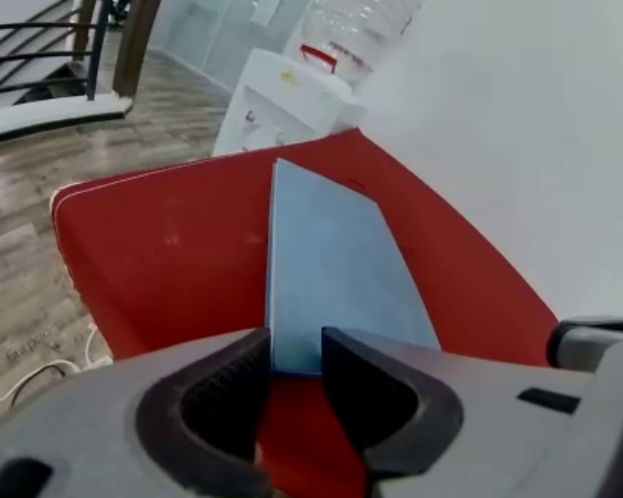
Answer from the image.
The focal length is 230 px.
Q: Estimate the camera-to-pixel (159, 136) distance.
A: 51.9 inches.
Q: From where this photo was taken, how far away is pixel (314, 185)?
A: 9.3 inches.
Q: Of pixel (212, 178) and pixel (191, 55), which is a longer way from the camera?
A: Pixel (191, 55).
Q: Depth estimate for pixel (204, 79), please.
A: 99.7 inches.
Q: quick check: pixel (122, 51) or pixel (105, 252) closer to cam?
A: Pixel (105, 252).
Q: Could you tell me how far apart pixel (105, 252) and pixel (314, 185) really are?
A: 7.6 inches.
